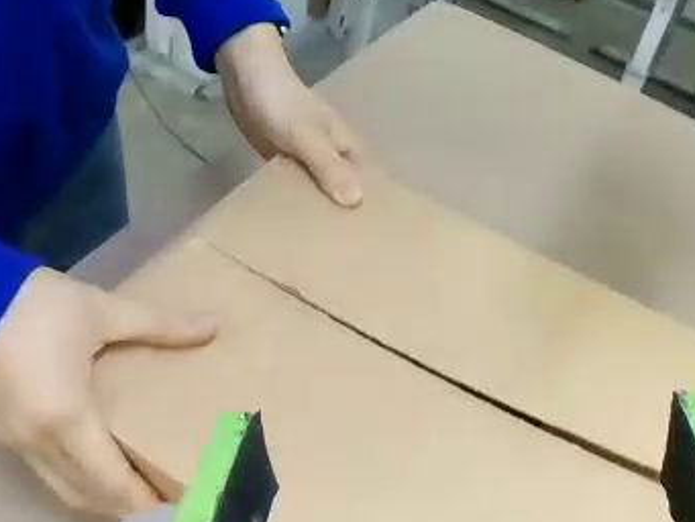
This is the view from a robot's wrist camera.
500 millimetres: is the surface at column 141, row 315 farther than that from the camera? Return a boolean. False
Distance of the surface at column 202, row 476 from the lens? A rough figure will do. About 121 millimetres
what is distance of the surface at column 125, row 331 to the camera
A rough figure will do. About 360 millimetres
In terms of distance from the camera, by what margin does the surface at column 657, row 84 exceed the surface at column 241, row 247? A rough figure will do. About 1951 millimetres
Please report the distance between the lens and the surface at column 673, row 145. A rough figure will do. About 764 millimetres
What's the distance from my viewpoint to the surface at column 349, row 317? A rough figure will do. About 408 millimetres
